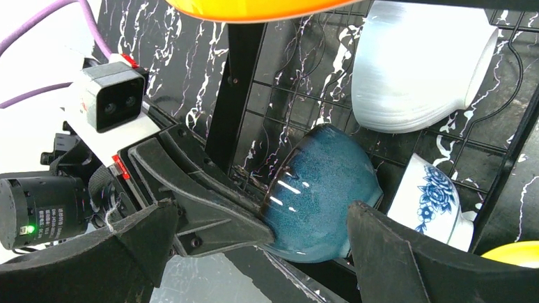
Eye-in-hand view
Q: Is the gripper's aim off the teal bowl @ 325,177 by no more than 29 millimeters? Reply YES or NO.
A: NO
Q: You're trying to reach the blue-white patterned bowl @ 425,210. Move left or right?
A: right
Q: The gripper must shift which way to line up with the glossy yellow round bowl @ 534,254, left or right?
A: right
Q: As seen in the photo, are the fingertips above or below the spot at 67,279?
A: above
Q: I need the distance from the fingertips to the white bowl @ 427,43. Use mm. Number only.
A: 139
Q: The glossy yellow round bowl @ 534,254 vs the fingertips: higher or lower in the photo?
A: lower
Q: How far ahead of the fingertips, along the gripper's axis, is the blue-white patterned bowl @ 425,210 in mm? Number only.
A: 21
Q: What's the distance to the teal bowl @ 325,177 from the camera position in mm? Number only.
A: 210
